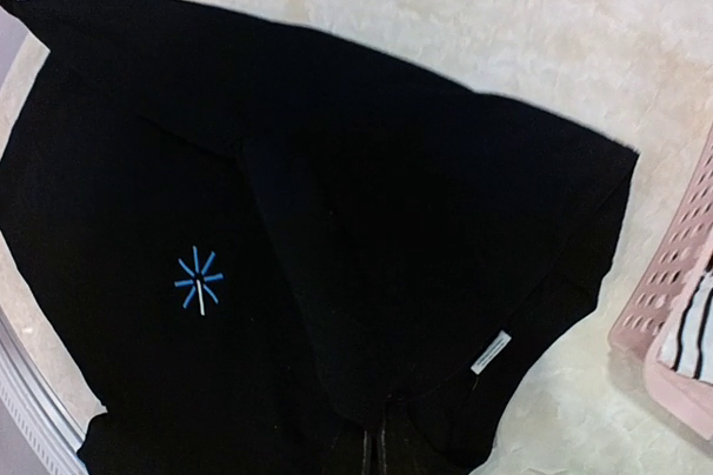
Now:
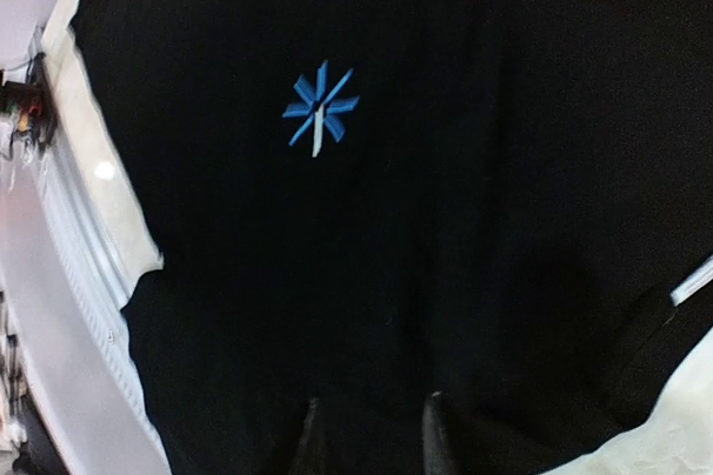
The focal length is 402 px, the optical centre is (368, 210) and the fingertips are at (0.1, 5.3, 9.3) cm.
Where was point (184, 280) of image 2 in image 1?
[125, 419]
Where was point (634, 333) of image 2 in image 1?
[452, 399]
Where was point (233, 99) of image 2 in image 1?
[136, 273]
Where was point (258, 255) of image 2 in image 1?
[177, 391]
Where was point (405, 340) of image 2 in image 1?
[289, 436]
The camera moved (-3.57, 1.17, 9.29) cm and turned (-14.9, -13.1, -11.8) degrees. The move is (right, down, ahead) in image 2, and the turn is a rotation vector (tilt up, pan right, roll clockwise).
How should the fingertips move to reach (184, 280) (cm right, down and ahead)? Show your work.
In image 1: (125, 419)
Lens distortion: too large to triangulate
Estimated depth ≈ 28.9 cm
Right of the camera ≈ -14.5 cm
Down from the camera ≈ 5.5 cm
Offset = (right, down, depth) - fingertips = (-14.5, 5.5, 28.9) - (0.1, 5.3, 9.3) = (-14.6, 0.2, 19.6) cm
Between the fingers? no
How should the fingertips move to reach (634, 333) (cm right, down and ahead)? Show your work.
In image 1: (452, 399)
Lens distortion: too large to triangulate
Estimated depth ≈ 15.7 cm
Right of the camera ≈ 12.7 cm
Down from the camera ≈ 5.9 cm
Offset = (right, down, depth) - fingertips = (12.7, 5.9, 15.7) - (0.1, 5.3, 9.3) = (12.6, 0.6, 6.4) cm
Between the fingers? no
